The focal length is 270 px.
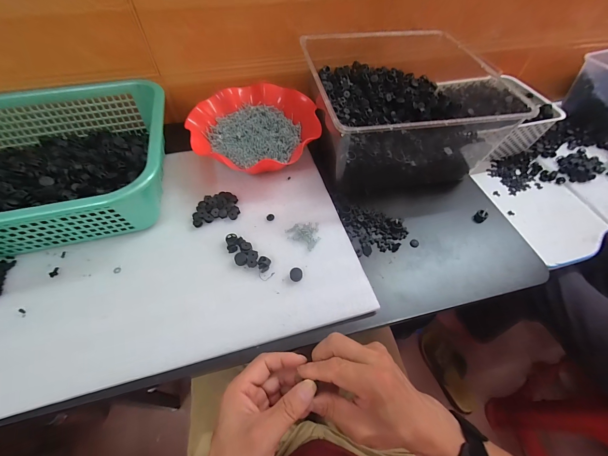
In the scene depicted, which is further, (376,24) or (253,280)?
(376,24)

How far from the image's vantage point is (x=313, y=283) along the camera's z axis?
366mm

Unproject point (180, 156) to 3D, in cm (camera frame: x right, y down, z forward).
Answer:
(-23.9, -13.7, 52.3)

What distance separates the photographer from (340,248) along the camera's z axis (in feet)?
1.313

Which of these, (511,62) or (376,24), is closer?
(376,24)

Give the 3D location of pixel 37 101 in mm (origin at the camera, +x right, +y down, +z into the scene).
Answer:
(-457, -218, 467)

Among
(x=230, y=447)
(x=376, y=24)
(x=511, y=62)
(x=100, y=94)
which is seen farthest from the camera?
(x=511, y=62)

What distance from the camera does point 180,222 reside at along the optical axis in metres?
0.417

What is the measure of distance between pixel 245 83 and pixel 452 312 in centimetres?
110.8

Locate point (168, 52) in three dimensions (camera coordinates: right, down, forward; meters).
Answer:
(-0.249, -0.322, 0.499)

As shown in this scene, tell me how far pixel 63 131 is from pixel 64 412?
76.7 centimetres

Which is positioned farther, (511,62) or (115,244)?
(511,62)

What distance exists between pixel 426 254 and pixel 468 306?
88.3 cm

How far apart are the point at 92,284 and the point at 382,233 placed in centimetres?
41.3

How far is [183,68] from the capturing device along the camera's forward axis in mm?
527

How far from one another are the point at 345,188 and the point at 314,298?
0.656 ft

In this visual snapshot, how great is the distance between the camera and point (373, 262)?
0.400m

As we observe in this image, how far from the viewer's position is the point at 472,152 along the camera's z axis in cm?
46.2

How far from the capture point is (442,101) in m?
0.545

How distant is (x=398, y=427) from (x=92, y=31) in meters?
0.697

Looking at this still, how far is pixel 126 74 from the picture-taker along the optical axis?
0.516 metres

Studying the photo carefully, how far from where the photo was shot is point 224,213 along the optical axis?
0.424m

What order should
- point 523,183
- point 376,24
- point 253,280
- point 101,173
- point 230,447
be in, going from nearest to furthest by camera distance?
point 230,447
point 253,280
point 101,173
point 376,24
point 523,183
